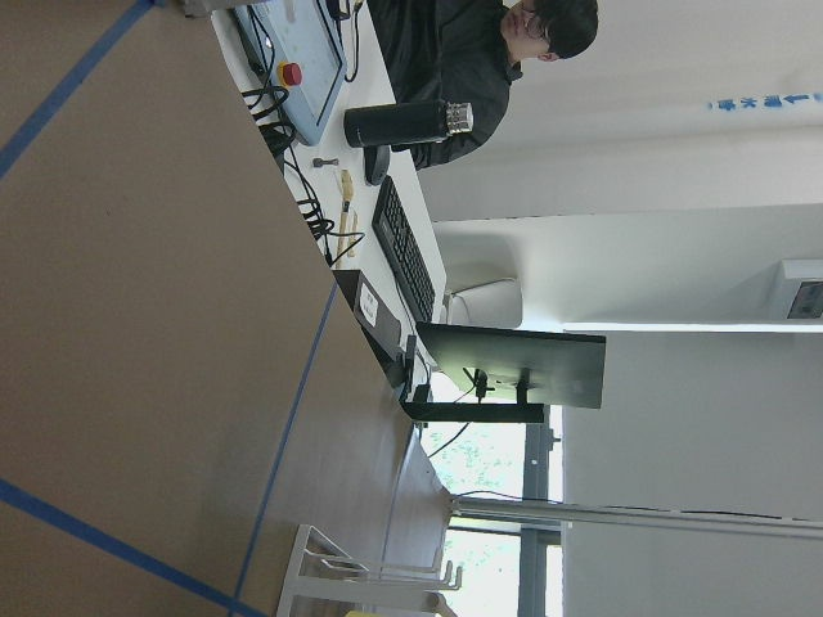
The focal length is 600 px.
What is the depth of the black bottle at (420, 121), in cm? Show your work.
Actual span ≈ 22.8 cm
Opposite edges: (345, 129), (472, 116)
Span in the image = √((472 − 345)² + (129 − 116)²) = 128 px
Depth = focal length × actual span / span in the image = 600 × 22.8 / 128 = 106.9 cm
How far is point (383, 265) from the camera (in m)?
1.275
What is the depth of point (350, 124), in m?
1.076
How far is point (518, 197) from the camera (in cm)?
240.0
